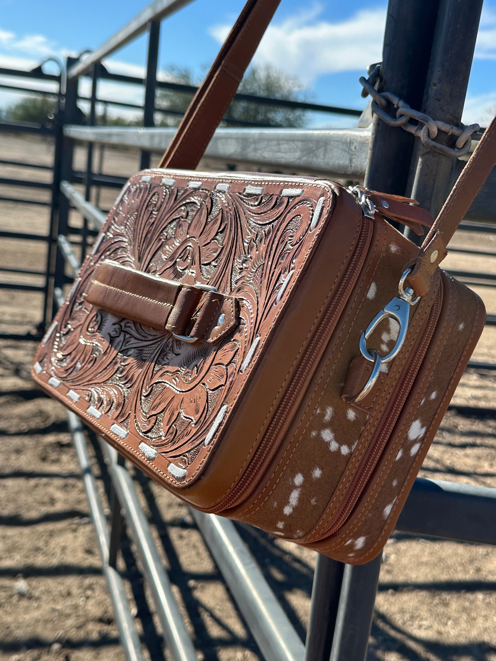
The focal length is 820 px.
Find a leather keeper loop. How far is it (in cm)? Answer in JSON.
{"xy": [162, 303], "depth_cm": 56.2}
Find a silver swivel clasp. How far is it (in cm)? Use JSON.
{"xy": [401, 317], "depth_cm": 45.7}
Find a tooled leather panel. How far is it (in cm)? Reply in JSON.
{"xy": [186, 255], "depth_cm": 57.0}
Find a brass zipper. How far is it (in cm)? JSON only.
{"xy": [299, 379], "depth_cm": 46.1}
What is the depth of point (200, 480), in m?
0.474
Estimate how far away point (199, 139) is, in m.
0.695
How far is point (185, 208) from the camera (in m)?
0.596
